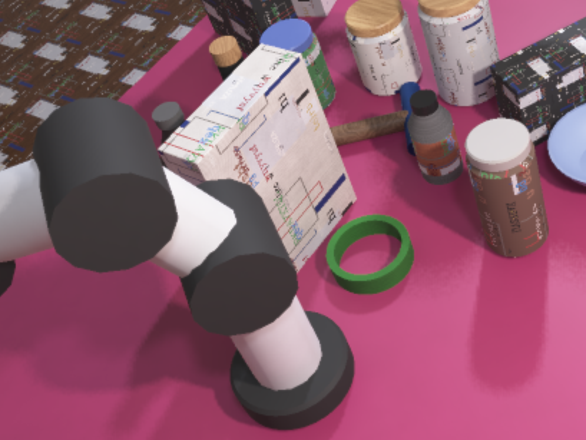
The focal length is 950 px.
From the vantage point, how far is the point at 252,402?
3.020 feet

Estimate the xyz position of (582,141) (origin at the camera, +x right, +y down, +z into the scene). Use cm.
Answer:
(32.5, -8.9, 104.7)

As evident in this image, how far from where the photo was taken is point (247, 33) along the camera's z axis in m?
1.31

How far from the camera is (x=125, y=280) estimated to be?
113.9 cm

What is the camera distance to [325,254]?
1.07 m

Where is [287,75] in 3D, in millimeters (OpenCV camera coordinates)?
(-6, -145, 949)

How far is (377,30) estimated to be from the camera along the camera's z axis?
44.79 inches

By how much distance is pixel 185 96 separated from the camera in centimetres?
135.0

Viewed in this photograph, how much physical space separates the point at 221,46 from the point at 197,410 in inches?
14.82

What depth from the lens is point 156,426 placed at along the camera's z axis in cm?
98.1

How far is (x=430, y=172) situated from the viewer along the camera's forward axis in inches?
42.22

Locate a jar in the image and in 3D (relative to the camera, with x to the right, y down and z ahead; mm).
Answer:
(459,36), at (190, -210, 1072)

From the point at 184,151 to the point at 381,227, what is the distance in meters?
0.26

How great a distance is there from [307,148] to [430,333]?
0.23 m

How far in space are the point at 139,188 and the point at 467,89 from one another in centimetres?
56.1
